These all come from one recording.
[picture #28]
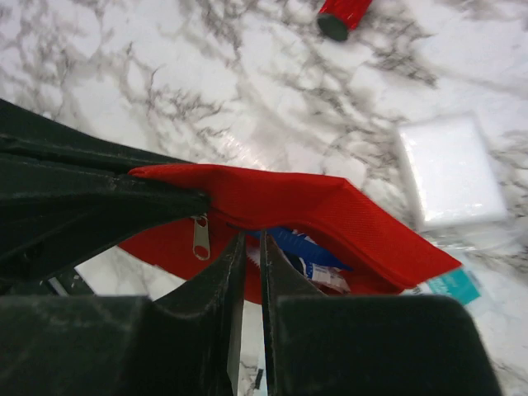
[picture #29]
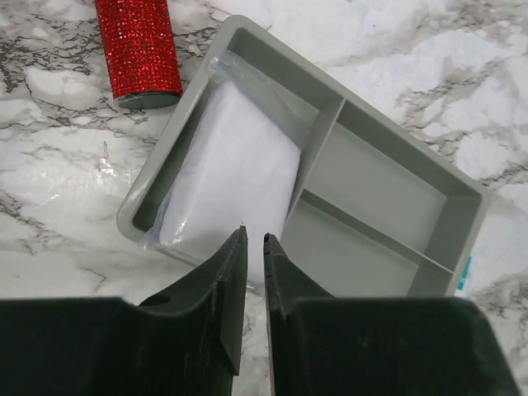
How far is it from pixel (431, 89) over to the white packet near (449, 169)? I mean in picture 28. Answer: 9.0 centimetres
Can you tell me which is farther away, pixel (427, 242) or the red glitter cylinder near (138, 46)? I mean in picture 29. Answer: pixel (427, 242)
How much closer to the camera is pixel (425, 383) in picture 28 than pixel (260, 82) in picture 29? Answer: 17.4 centimetres
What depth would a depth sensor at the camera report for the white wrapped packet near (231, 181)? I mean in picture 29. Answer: 18.0 centimetres
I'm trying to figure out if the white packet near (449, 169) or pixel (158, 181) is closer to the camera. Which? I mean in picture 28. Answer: pixel (158, 181)
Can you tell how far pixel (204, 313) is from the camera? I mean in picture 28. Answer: 6.9 centimetres
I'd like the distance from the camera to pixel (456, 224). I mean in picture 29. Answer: 26.0 centimetres
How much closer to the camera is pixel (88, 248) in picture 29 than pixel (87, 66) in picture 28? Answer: 18.8 centimetres
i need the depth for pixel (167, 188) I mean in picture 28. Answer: 11.7 centimetres
